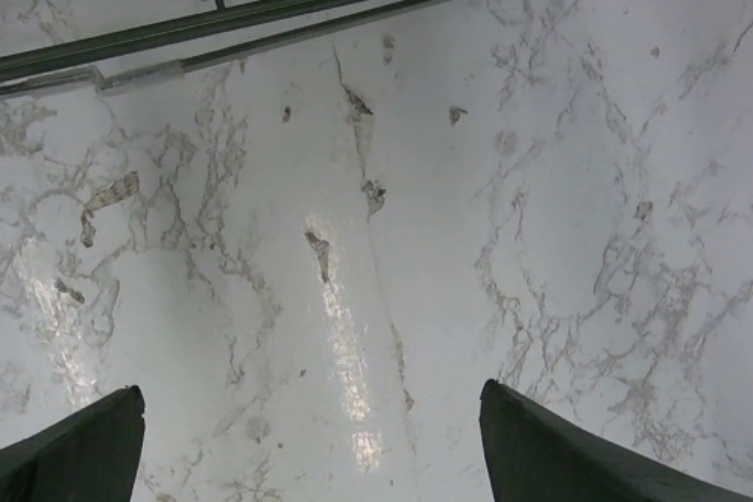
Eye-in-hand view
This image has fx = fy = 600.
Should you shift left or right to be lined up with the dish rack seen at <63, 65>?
left

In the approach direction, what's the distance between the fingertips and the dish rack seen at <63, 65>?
162 mm

